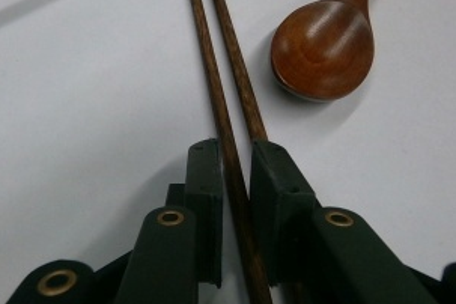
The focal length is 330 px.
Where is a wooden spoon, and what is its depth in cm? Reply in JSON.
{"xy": [324, 48], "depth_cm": 12.7}
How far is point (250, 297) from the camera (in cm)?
8.7
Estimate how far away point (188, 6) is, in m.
0.158
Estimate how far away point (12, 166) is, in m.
0.112
